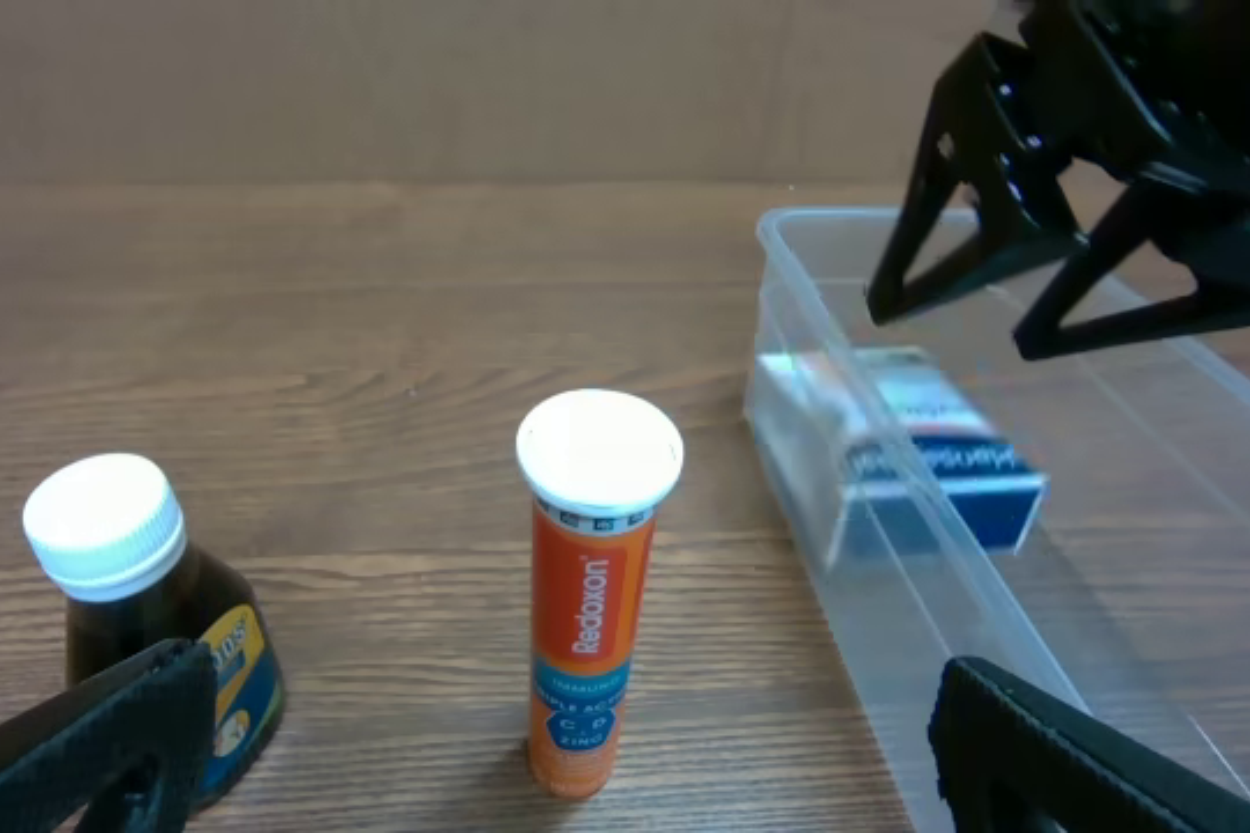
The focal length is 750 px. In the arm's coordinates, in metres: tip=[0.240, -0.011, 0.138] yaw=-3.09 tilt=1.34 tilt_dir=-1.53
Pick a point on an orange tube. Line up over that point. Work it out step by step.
Orange tube: at (596, 591)
Going straight down, the gripper lands: below the image
Gap right in the image ≈ 0.007 m
Gap up in the image ≈ 0.045 m
Image right, in the arm's axes = (cos(yaw), sin(yaw)) = (cos(-3.09), sin(-3.09)) = (-0.999, -0.052)
Image up, in the arm's axes = (-sin(yaw), cos(yaw)) = (0.052, -0.999)
Move = gap right × image right + gap up × image up = 0.007 × (-0.999, -0.052) + 0.045 × (0.052, -0.999) = (-0.005, -0.045) m
New position = tip + move = (0.240, -0.011) + (-0.005, -0.045) = (0.235, -0.056) m
Length of the move = √((-0.005)² + (-0.045)²) = 0.045 m
Already lined up (within 0.02 m)? 0.045 ≥ 0.02, so no
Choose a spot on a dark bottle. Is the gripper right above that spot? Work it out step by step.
Dark bottle: at (142, 602)
Going straight down, the gripper lands: below the image
Gap right in the image ≈ -0.097 m
Gap up in the image ≈ 0.056 m
Image right, in the arm's axes = (cos(yaw), sin(yaw)) = (cos(-3.09), sin(-3.09)) = (-0.999, -0.052)
Image up, in the arm's axes = (-sin(yaw), cos(yaw)) = (0.052, -0.999)
Move = gap right × image right + gap up × image up = -0.097 × (-0.999, -0.052) + 0.056 × (0.052, -0.999) = (0.100, -0.051) m
New position = tip + move = (0.240, -0.011) + (0.100, -0.051) = (0.340, -0.062) m
Length of the move = √(0.100² + (-0.051)²) = 0.112 m
Lined up (within 0.02 m)? 0.112 ≥ 0.02, so no
